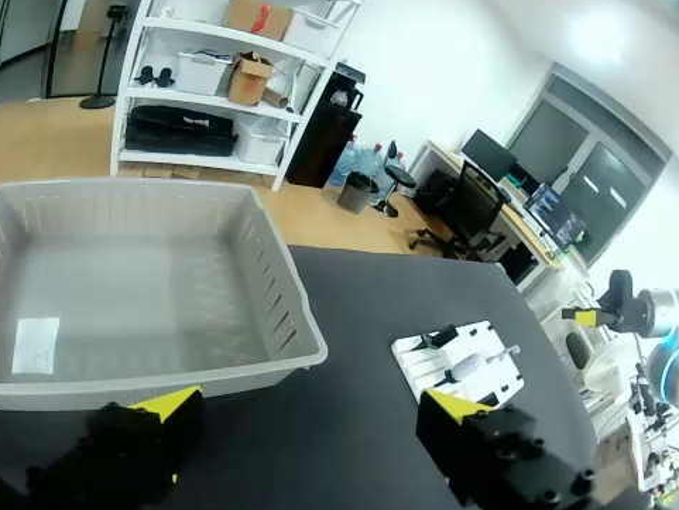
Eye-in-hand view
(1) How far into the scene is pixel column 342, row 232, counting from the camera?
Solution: approx. 205.7 cm
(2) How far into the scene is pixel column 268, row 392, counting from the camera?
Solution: approx. 25.2 cm
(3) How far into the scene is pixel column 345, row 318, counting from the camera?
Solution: approx. 37.7 cm
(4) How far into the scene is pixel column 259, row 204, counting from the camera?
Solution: approx. 33.7 cm
